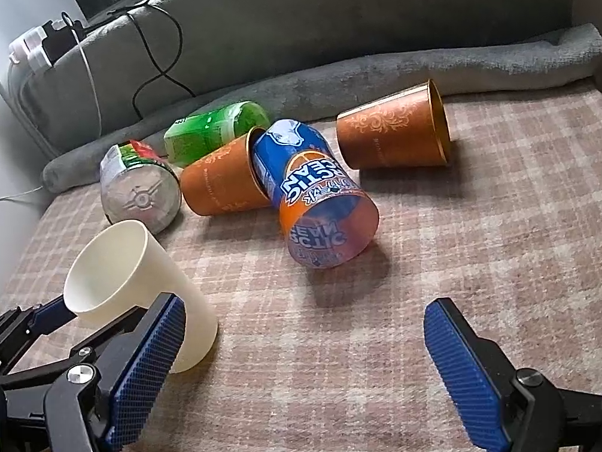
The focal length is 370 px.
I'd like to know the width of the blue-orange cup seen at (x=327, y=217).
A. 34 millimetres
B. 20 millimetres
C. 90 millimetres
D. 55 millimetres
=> D
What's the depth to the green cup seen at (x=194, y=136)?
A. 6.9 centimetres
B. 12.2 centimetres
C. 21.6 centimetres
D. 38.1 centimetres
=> D
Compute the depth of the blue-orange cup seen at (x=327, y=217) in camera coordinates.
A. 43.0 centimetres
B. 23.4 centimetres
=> B
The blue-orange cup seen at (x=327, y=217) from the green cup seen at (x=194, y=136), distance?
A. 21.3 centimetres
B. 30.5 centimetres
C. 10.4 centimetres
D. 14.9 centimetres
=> A
